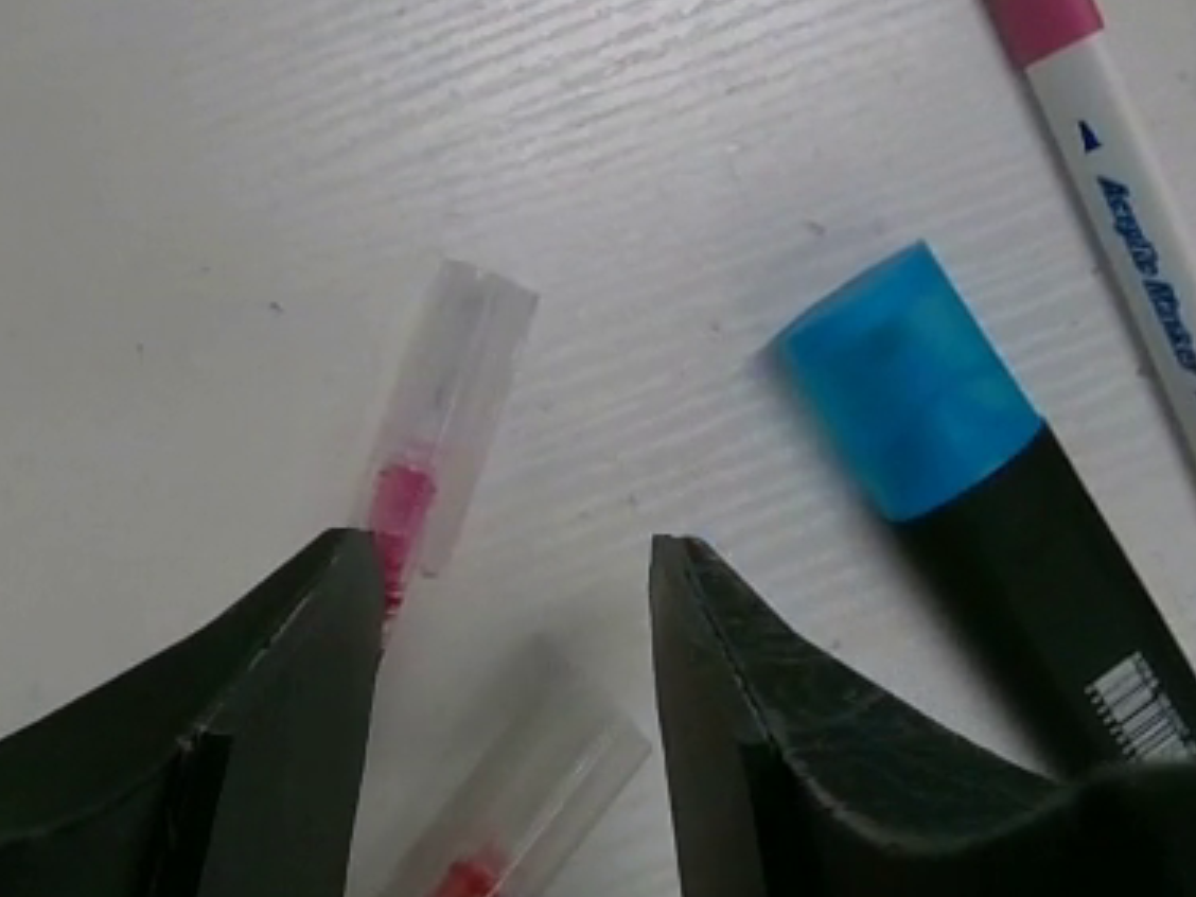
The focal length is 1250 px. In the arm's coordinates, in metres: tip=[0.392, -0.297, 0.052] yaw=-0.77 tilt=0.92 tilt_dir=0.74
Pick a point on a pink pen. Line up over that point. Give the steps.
Pink pen: at (456, 380)
Where the gripper would land: (499, 537)
Error right in the image ≈ -0.006 m
Error up in the image ≈ 0.023 m
Image right, in the arm's axes = (cos(yaw), sin(yaw)) = (cos(-0.77), sin(-0.77)) = (0.718, -0.696)
Image up, in the arm's axes = (-sin(yaw), cos(yaw)) = (0.696, 0.718)
Move = error right × image right + error up × image up = -0.006 × (0.718, -0.696) + 0.023 × (0.696, 0.718) = (0.012, 0.021) m
New position = tip + move = (0.392, -0.297) + (0.012, 0.021) = (0.404, -0.276) m
Length of the move = √(0.012² + 0.021²) = 0.024 m
Lined up before moving (within 0.02 m)? 0.024 ≥ 0.02, so no
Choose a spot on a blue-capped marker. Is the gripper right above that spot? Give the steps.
Blue-capped marker: at (892, 364)
Where the gripper would land: (499, 537)
Error right in the image ≈ 0.056 m
Error up in the image ≈ 0.025 m
Image right, in the arm's axes = (cos(yaw), sin(yaw)) = (cos(-0.77), sin(-0.77)) = (0.718, -0.696)
Image up, in the arm's axes = (-sin(yaw), cos(yaw)) = (0.696, 0.718)
Move = error right × image right + error up × image up = 0.056 × (0.718, -0.696) + 0.025 × (0.696, 0.718) = (0.058, -0.021) m
New position = tip + move = (0.392, -0.297) + (0.058, -0.021) = (0.450, -0.318) m
Length of the move = √(0.058² + (-0.021)²) = 0.062 m
Lined up (within 0.02 m)? 0.062 ≥ 0.02, so no
